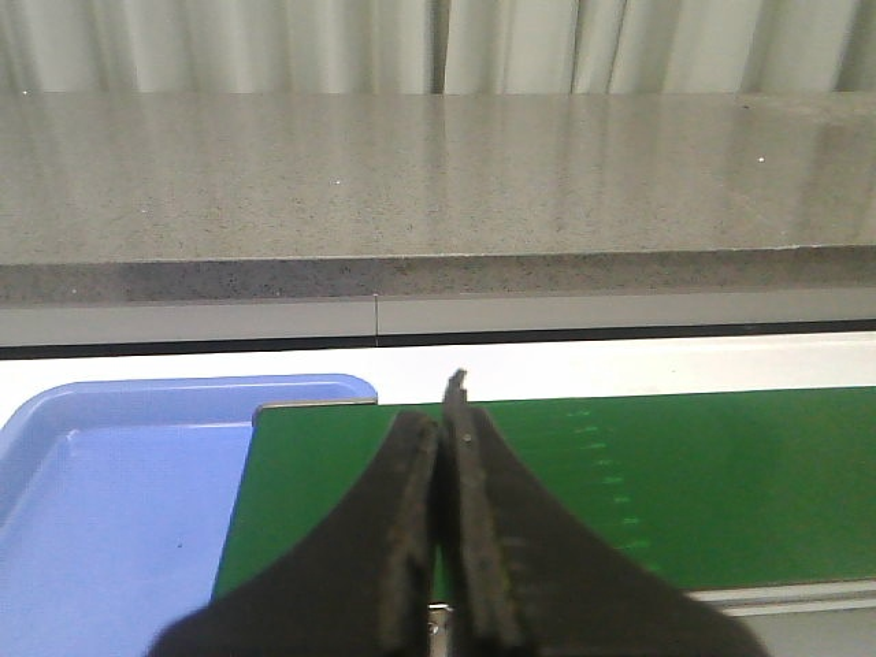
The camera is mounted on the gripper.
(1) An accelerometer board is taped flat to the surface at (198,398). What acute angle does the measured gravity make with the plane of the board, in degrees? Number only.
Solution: 14
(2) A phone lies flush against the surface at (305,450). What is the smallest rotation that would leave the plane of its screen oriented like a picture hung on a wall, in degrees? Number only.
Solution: 85
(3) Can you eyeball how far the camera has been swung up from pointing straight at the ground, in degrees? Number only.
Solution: 58
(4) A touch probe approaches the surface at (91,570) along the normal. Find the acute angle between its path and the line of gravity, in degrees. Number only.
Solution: 1
